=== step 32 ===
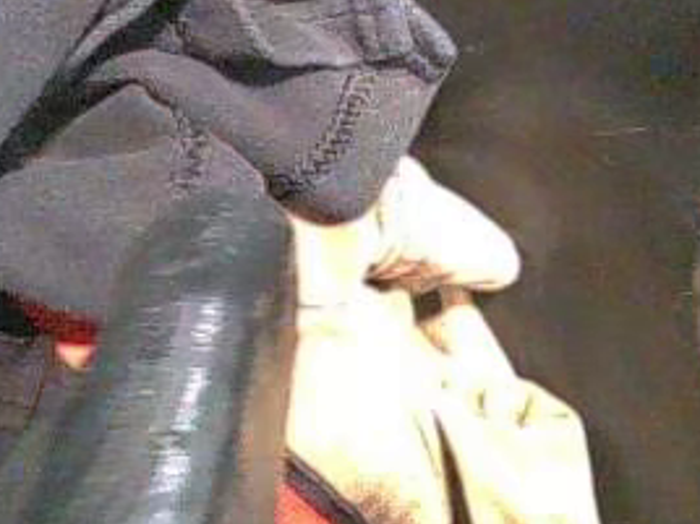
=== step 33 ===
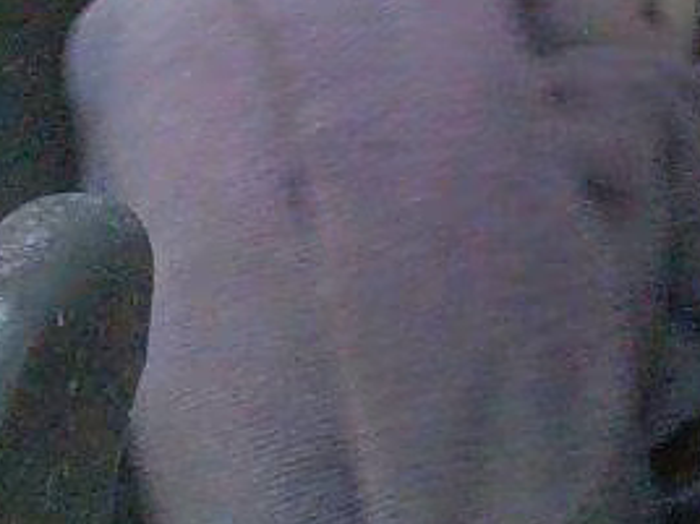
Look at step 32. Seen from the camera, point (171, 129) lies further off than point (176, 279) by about 15.0 cm.
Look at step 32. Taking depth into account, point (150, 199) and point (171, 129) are 1.6 cm apart.
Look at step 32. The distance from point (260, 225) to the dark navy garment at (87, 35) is 13.7 cm.
